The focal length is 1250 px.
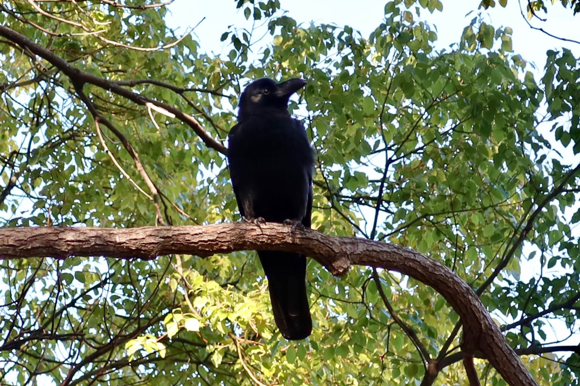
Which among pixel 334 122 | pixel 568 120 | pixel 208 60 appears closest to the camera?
pixel 568 120

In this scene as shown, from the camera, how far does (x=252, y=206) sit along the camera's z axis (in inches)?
352

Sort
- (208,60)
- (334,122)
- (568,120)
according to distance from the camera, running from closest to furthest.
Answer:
(568,120), (334,122), (208,60)

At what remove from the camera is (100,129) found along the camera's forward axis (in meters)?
10.1

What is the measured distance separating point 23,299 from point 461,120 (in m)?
4.05

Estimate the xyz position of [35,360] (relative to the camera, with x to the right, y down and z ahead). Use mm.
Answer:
(-2839, 1866, 13906)

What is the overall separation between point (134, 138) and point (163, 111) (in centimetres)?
336

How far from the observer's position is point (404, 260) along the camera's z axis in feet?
21.7

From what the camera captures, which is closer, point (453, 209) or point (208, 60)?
point (453, 209)

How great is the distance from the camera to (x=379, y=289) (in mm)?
8812

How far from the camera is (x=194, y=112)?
1316cm

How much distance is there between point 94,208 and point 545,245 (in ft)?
17.0

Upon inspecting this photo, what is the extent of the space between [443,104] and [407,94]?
1.36 metres

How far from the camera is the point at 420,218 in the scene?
946 cm

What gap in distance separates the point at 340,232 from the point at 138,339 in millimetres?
2340

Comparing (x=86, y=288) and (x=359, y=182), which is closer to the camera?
(x=359, y=182)

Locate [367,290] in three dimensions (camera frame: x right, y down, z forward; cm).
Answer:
(60, 76, 965)

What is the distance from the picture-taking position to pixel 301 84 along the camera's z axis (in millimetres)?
9516

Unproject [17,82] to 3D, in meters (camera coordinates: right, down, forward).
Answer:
(-2.81, -1.14, 12.88)

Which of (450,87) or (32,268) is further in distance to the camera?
(32,268)

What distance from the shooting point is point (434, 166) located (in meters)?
10.7

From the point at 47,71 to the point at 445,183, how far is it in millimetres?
3341

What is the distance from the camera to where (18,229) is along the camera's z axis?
220 inches
